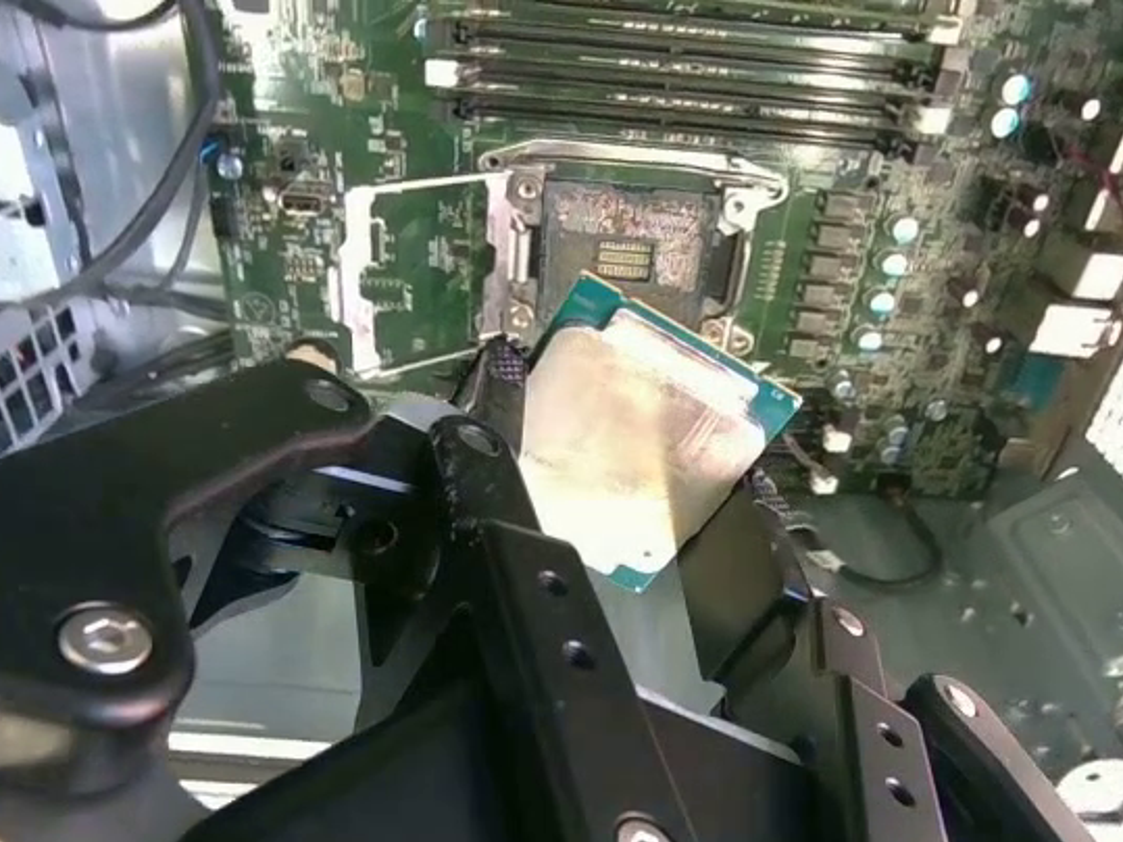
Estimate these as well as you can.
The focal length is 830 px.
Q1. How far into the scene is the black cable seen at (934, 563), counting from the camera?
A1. Approximately 308mm

